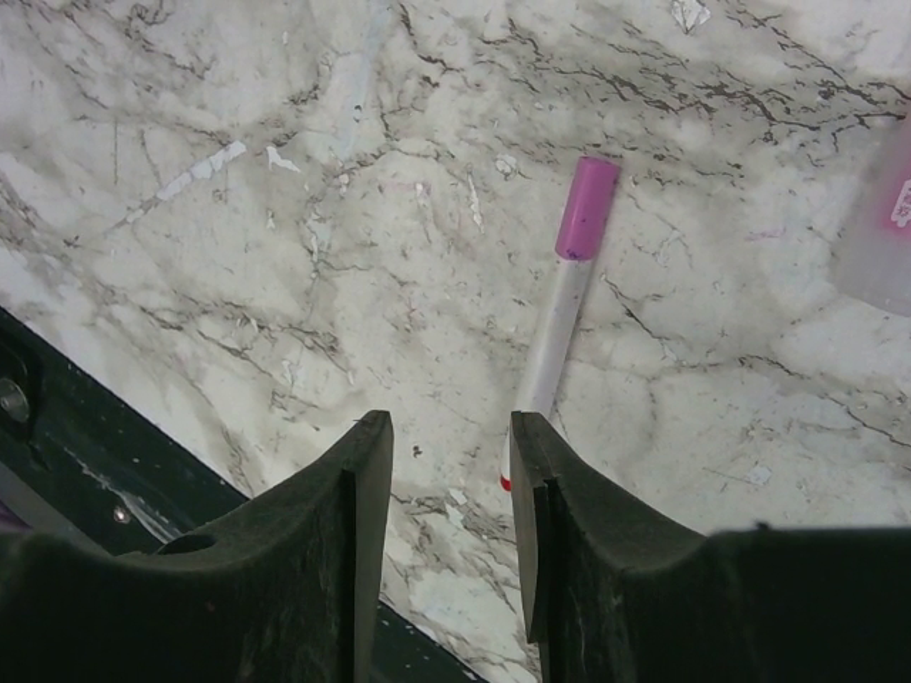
How far forward must the end effector still travel before its fingertips draw level with the marker at (588, 207)?
(A) 7.0 centimetres
(B) 15.2 centimetres
(C) 3.2 centimetres
(D) 33.1 centimetres
Answer: A
Left/right offset of the marker at (588, 207) with respect to the end effector?
(A) right: 4.0 centimetres
(B) left: 4.0 centimetres
Answer: A
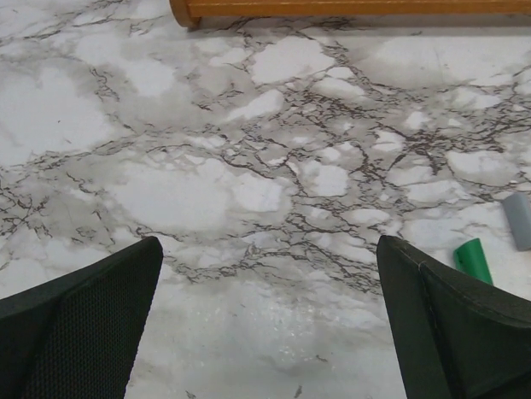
How far forward must the end effector still travel before its fingertips draw level with the green cap at (470, 260)? Answer in cm.
Answer: 1.5 centimetres
Left/right offset of the grey cap at (516, 204) with respect to the end effector?
(A) left: 13.3 centimetres
(B) right: 13.3 centimetres
Answer: B
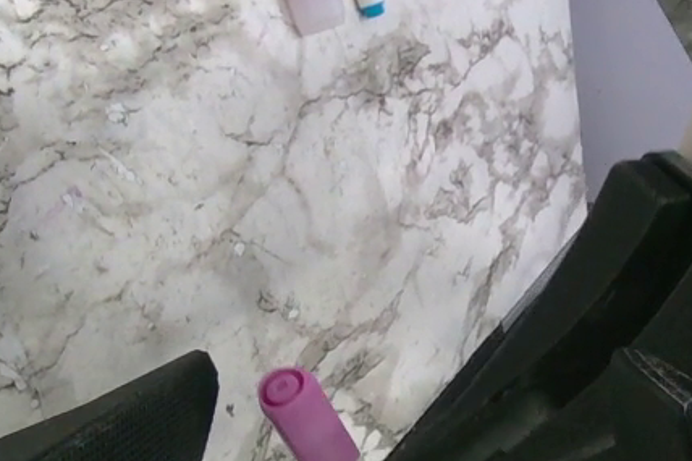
Left/right offset of the lilac cap with respect to the end effector?
(A) left: 2.3 centimetres
(B) right: 2.3 centimetres
Answer: A
